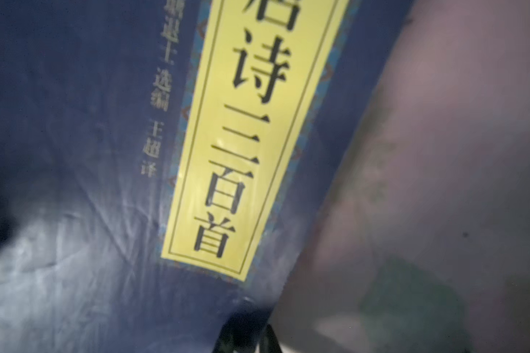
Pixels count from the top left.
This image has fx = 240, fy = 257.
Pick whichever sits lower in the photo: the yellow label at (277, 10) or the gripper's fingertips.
the gripper's fingertips

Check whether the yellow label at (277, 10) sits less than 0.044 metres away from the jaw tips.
no

